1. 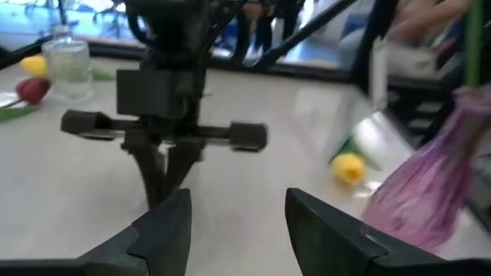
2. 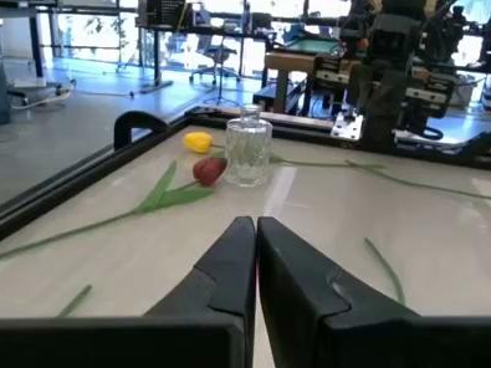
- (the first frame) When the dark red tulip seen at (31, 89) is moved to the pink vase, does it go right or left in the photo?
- right
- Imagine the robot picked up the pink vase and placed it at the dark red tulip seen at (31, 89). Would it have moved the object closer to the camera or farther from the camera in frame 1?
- farther
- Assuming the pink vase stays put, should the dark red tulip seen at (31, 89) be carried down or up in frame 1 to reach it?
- down
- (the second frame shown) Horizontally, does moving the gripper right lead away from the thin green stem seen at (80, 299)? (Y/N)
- Y
